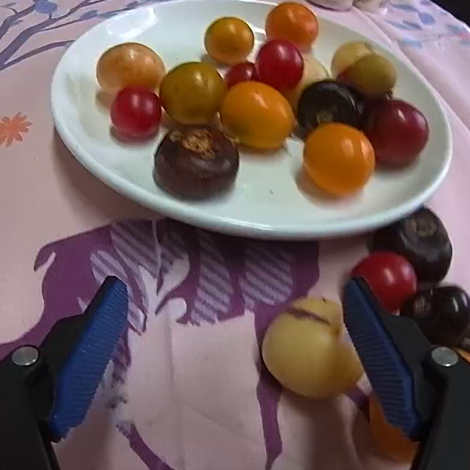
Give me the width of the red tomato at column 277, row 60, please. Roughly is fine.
I'd put it at 3 cm.
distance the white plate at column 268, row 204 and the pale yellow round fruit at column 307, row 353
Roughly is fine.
That's roughly 8 cm.
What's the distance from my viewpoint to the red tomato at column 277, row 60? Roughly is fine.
20 cm or so.
